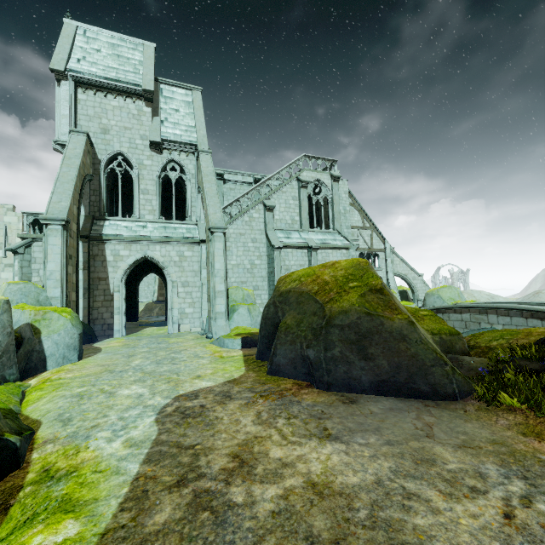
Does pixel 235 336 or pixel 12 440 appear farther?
pixel 235 336

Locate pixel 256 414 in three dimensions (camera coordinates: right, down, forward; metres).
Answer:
(-0.29, 2.65, 5.10)

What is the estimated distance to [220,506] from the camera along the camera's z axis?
2930 millimetres

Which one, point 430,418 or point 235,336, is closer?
point 430,418

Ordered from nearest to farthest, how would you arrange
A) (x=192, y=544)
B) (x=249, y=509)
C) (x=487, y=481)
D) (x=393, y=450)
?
(x=192, y=544)
(x=249, y=509)
(x=487, y=481)
(x=393, y=450)

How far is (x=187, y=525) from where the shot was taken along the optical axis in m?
2.70

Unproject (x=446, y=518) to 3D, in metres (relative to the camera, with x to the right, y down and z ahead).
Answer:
(1.70, 2.40, 2.66)

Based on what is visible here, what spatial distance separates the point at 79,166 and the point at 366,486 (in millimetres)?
17187

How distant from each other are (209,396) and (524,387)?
603 cm

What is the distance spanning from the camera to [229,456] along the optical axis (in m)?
3.83

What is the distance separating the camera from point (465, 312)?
18.6 m

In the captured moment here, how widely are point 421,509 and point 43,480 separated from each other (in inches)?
184

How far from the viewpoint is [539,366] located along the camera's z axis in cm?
539

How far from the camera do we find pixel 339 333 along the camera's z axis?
6.60 m

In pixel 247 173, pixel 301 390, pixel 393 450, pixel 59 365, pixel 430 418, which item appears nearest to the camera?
pixel 393 450

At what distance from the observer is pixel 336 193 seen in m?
23.8

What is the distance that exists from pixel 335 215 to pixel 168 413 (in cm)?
2112

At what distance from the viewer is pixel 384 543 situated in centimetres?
243

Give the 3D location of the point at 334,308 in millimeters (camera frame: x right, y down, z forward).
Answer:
(1594, 934, 7035)

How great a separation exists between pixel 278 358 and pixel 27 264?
53.2 ft

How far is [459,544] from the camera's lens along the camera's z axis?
2.38 m

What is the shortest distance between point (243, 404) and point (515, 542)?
4.19 meters

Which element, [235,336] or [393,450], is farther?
[235,336]
